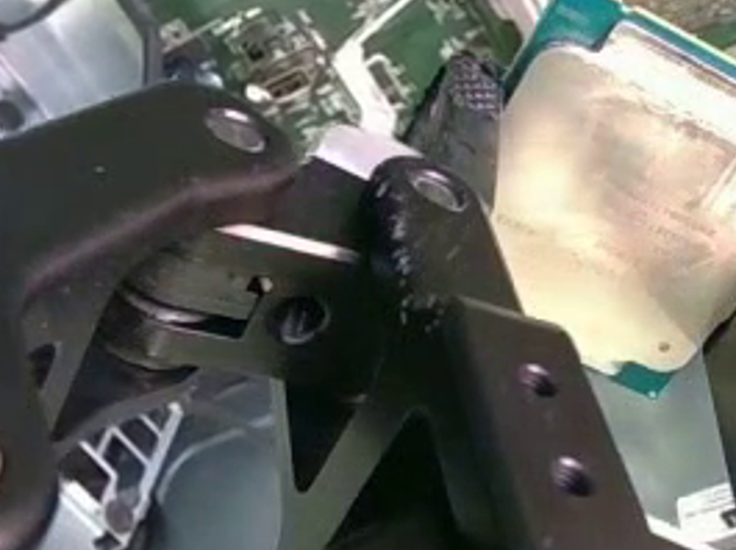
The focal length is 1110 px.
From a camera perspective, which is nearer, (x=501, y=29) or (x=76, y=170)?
(x=76, y=170)

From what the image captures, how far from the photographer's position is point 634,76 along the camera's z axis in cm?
13.6

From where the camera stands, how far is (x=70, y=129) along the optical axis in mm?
98

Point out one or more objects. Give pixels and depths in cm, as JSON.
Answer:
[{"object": "cpu", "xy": [654, 206], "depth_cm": 13.9}]

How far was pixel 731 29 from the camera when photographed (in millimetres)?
292

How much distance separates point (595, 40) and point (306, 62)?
190 millimetres

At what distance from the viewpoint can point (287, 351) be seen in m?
0.11

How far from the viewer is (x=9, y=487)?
0.218 ft

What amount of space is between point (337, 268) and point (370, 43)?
0.22 m

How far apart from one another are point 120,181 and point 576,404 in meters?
0.04

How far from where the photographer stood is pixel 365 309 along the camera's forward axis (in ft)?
0.36

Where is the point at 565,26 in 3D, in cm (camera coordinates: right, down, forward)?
(2.6, -3.3, 14.4)

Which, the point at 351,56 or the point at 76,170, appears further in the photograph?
the point at 351,56

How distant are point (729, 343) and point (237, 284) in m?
0.07

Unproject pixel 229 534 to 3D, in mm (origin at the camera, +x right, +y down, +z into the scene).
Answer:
(-42, 81, 357)

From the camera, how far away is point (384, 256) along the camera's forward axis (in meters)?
0.10

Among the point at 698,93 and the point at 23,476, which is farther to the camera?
the point at 698,93

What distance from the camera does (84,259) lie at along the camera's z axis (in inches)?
3.42
